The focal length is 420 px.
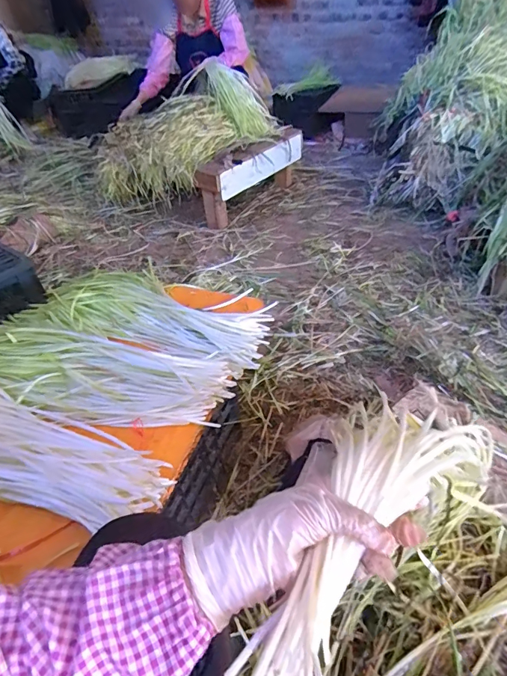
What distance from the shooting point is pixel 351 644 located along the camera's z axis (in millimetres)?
553

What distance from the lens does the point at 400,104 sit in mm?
1923

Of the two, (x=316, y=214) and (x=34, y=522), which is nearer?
(x=34, y=522)

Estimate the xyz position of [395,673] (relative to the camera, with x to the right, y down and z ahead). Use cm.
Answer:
(17.0, 40.1, 50.3)

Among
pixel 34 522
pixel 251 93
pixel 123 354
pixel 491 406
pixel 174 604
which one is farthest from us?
pixel 251 93

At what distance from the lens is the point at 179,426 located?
61.2 cm

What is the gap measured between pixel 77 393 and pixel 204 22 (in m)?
2.222

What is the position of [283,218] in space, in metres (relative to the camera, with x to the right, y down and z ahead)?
(0.130, -0.511, 1.802)

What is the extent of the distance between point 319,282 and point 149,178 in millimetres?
829

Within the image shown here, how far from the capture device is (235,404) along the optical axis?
3.378 feet

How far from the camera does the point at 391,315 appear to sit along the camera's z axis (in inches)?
48.49

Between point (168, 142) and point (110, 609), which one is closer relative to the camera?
point (110, 609)

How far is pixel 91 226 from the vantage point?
176.9 centimetres

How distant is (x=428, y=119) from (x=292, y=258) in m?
0.836

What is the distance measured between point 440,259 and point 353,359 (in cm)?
58.2

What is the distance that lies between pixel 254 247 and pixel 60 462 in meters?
1.211

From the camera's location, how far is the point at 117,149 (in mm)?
1625

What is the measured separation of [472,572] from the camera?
563 millimetres

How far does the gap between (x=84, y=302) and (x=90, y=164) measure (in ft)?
5.216

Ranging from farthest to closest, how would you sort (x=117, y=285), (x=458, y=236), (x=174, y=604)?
1. (x=458, y=236)
2. (x=117, y=285)
3. (x=174, y=604)

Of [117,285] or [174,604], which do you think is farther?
[117,285]

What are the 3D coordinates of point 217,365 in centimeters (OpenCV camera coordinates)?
(-5.7, 4.3, 66.6)

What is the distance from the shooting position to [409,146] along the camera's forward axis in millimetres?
1712
